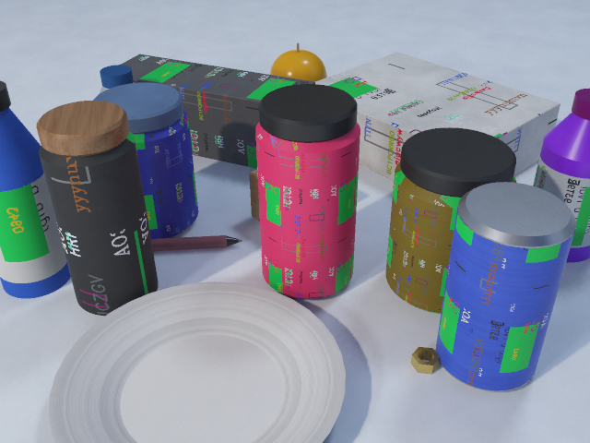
Query: which one is more distant the pen at (193,243) or the jar at (98,203)
Result: The pen
Query: which one is more distant the surface at (107,136) or the surface at (250,137)
Result: The surface at (250,137)
Query: which one is more distant the plate at (201,371) or the surface at (65,282)
Result: The surface at (65,282)
Query: which one is more distant the surface at (238,114) or the surface at (427,131)
Result: The surface at (238,114)
Query: How far off is the surface at (409,87) from whoever took this picture? No need to be exact. Write numbers in words.
Result: Sixty-nine centimetres
Query: From where this photo was taken, how far away is the surface at (317,78)? No need to be exact. Write numbers in words.
Result: Seventy-six centimetres
